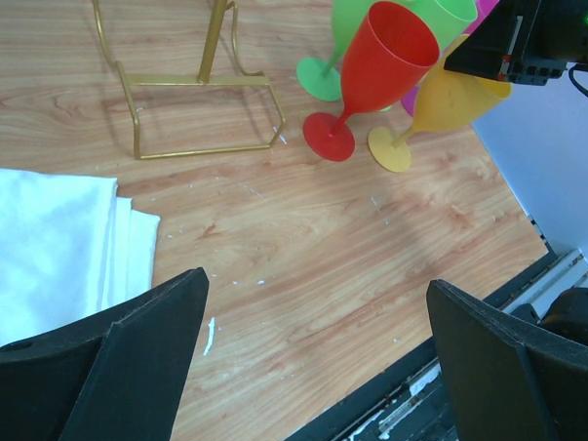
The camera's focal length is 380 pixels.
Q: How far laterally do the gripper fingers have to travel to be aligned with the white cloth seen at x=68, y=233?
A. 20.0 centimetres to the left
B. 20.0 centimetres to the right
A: A.
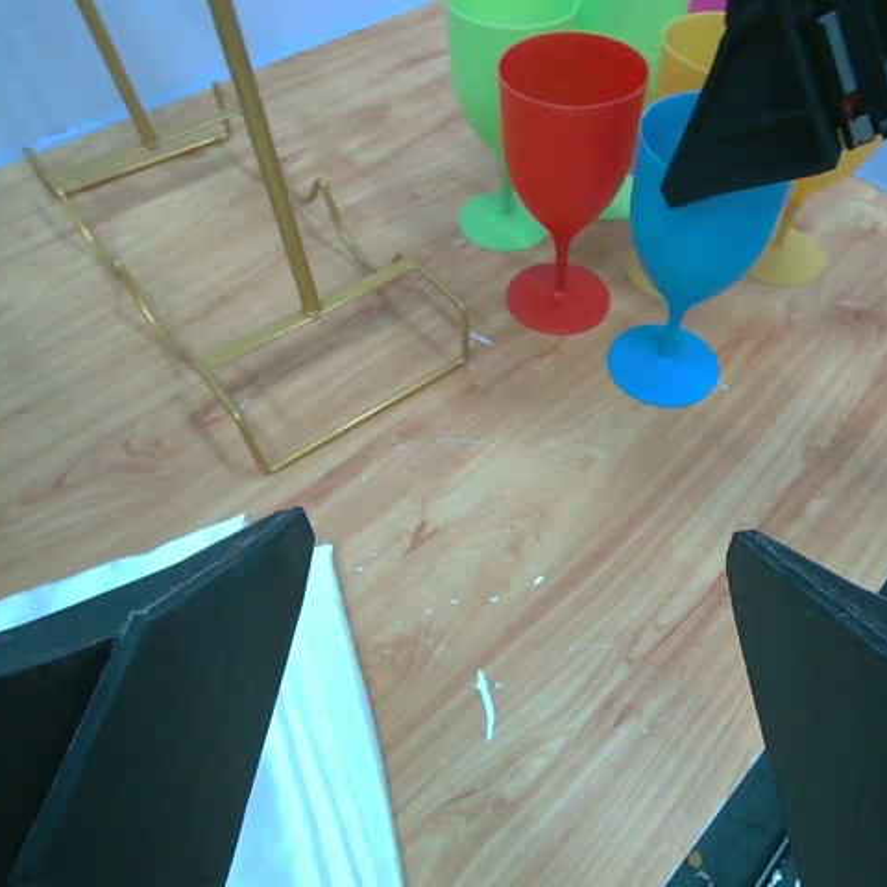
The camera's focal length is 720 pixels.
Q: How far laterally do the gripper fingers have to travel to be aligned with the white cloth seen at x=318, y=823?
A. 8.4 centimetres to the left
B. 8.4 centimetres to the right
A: A.
